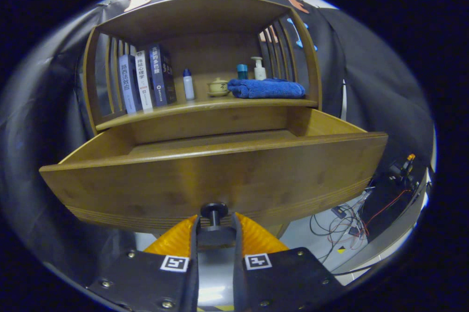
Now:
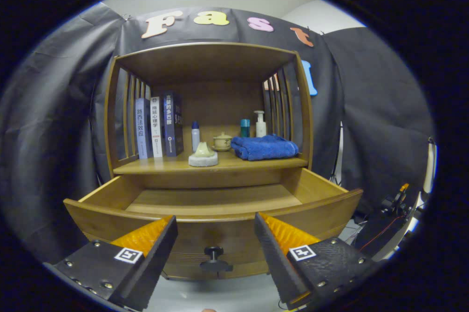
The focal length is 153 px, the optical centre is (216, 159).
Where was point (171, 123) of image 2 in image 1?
[159, 72]
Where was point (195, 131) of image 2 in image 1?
[187, 78]
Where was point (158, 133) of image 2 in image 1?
[145, 84]
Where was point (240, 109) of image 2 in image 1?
[235, 59]
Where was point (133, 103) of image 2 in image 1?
[117, 60]
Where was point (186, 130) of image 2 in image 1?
[177, 80]
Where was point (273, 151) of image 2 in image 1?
[277, 88]
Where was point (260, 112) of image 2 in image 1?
[257, 58]
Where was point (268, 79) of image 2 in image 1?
[264, 30]
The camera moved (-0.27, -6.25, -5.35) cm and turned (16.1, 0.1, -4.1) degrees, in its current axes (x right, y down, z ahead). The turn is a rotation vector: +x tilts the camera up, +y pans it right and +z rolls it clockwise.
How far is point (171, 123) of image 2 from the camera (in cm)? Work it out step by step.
Match in image 1: (159, 72)
Lens distortion: too large to triangulate
Depth ≈ 50.6 cm
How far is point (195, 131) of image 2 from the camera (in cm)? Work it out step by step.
Match in image 1: (187, 78)
Lens distortion: too large to triangulate
Depth ≈ 58.6 cm
